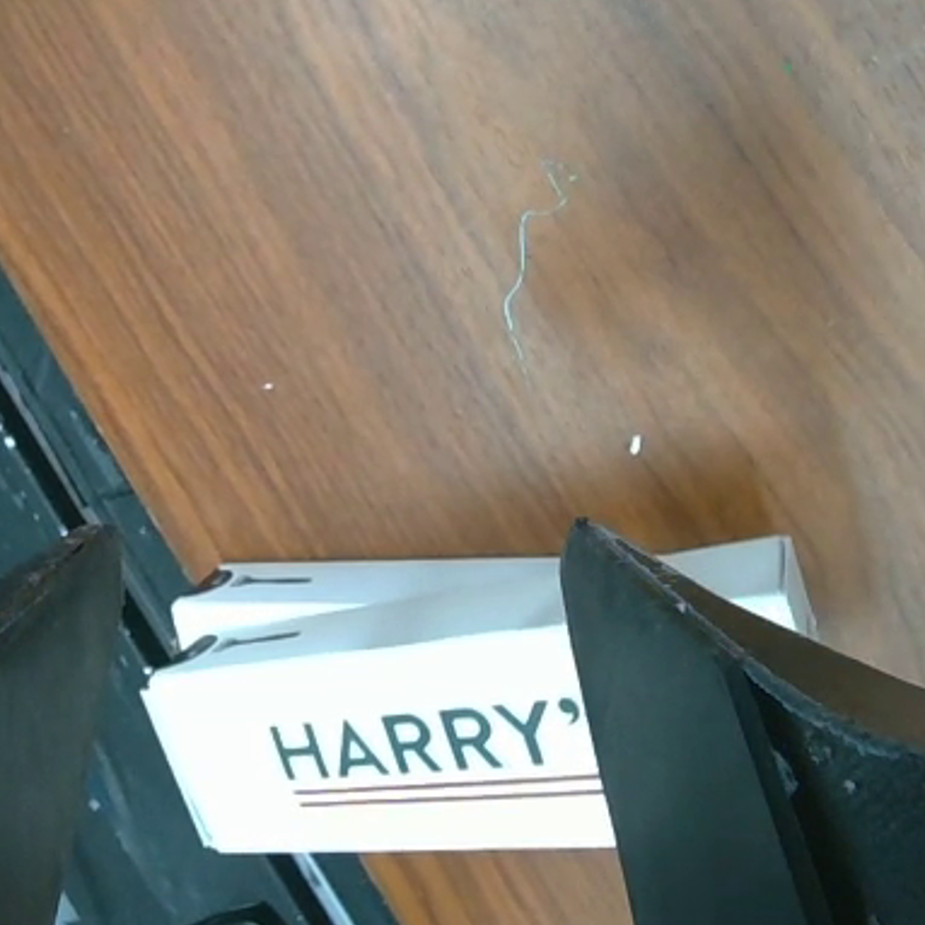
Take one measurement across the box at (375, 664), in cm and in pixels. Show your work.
Real span ≈ 8.1 cm
Opposite edges: (373, 563), (380, 851)
Apparent span = √((380 - 373)² + (851 - 563)²) = 288 px
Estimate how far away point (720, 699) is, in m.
0.09
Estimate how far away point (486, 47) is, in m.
0.24
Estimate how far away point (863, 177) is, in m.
0.21
